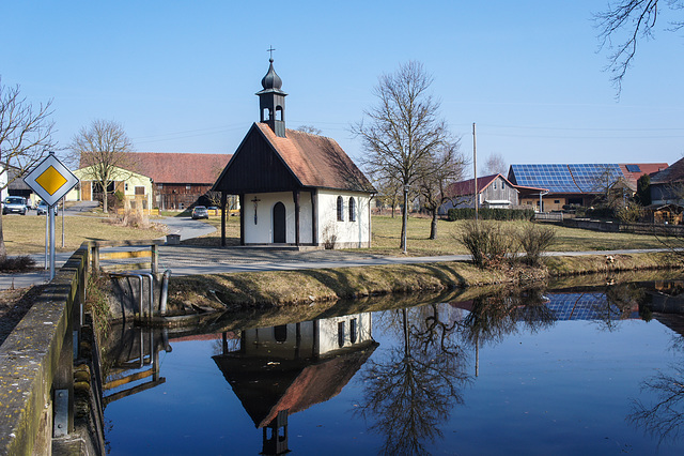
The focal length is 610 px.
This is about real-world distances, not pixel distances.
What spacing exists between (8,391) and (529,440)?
5687 mm

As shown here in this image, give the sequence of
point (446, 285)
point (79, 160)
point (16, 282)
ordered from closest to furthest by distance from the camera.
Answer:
point (16, 282) < point (446, 285) < point (79, 160)

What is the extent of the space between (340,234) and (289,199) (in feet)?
10.1

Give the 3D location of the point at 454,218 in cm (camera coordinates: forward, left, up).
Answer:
(5562, -1025, 83)

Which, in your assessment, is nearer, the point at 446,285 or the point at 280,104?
the point at 446,285

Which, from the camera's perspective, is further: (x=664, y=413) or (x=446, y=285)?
(x=446, y=285)

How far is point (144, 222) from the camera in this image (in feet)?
137

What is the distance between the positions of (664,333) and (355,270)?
346 inches

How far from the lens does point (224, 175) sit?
29734 millimetres

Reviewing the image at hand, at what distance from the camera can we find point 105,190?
56625 millimetres

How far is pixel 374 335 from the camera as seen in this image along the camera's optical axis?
12234 mm

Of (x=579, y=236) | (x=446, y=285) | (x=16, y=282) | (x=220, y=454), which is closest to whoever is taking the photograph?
(x=220, y=454)

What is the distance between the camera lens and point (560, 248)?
31.0 metres

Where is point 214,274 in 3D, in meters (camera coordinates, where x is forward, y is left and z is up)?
(15.71, 3.28, -1.19)

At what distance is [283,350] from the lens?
1083 cm

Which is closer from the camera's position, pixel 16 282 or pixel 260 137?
pixel 16 282

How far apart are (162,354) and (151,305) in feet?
9.20

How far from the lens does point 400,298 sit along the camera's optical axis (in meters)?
17.3

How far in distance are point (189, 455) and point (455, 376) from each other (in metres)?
4.46

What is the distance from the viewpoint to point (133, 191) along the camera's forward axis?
6769cm

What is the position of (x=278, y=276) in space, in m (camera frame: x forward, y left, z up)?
(16.53, 1.72, -1.31)

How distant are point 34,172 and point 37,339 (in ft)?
25.2

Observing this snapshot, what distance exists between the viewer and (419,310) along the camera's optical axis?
1509cm
